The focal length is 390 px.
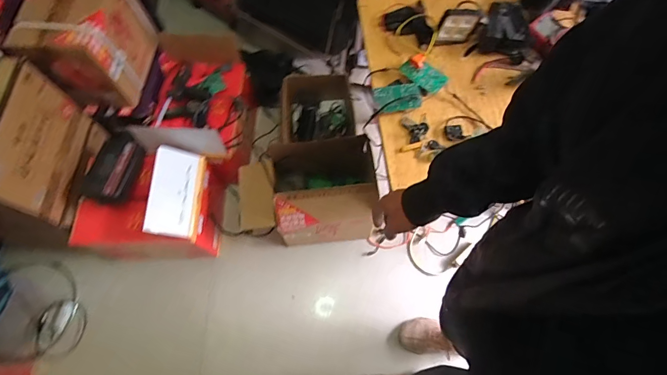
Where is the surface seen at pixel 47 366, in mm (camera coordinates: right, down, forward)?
(-980, 616, 1329)

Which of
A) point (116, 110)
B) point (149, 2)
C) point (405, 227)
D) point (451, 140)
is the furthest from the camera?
point (149, 2)

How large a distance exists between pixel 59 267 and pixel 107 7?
945 mm

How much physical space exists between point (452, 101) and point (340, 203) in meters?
0.426

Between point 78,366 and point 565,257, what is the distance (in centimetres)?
167.8

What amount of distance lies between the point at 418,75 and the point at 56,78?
1.065m

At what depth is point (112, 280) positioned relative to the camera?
1.550 metres

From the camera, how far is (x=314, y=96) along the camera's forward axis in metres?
1.576

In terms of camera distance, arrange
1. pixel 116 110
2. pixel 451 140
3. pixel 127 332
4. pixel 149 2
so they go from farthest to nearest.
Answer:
pixel 149 2
pixel 127 332
pixel 116 110
pixel 451 140

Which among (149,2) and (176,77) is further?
(149,2)

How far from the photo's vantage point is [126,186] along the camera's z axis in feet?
4.099

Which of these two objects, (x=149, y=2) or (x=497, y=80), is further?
(x=149, y=2)

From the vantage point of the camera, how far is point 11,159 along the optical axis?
0.989 metres

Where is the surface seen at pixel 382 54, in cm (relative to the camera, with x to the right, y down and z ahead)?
(14.0, -38.3, 111.2)

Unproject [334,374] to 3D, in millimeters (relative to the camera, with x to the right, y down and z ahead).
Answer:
(4, 628, 1298)

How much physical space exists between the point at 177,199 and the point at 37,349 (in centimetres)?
73.6

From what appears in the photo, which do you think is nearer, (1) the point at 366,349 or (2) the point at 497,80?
(2) the point at 497,80

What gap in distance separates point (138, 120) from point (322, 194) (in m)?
0.663

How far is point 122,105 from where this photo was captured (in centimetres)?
129.1

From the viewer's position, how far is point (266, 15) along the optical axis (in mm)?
1503

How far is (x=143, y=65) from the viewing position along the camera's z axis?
1.313 m

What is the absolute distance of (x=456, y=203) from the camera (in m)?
0.538

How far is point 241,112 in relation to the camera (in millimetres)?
1363
